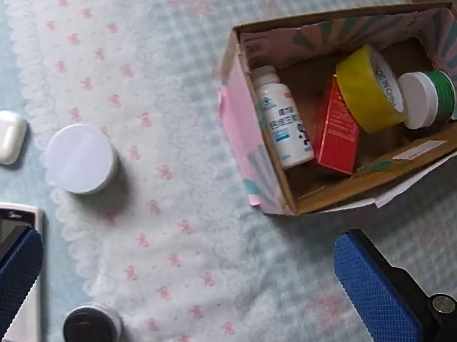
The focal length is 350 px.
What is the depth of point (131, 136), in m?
0.371
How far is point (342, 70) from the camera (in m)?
0.347
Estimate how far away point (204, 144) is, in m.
0.374
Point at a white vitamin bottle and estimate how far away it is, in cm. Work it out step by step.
Pixel: (281, 116)
Edge pixels: (263, 66), (299, 163)
Apparent size = sqrt((299 - 263)^2 + (163 - 66)^2) = 103 px
Physical size ≈ 10.5 cm
Distance from the camera = focal length * physical size / apparent size = 350 * 10.5 / 103 = 35.7 cm
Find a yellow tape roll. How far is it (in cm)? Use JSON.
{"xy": [369, 86], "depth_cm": 31.8}
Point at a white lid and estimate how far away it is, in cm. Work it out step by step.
Pixel: (82, 161)
Edge pixels: (81, 124), (81, 194)
Apparent size = 194 - 124 = 70 px
Physical size ≈ 6.9 cm
Distance from the camera = focal length * physical size / apparent size = 350 * 6.9 / 70 = 34.5 cm
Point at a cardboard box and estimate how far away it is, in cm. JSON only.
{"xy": [415, 37], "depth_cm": 41.4}
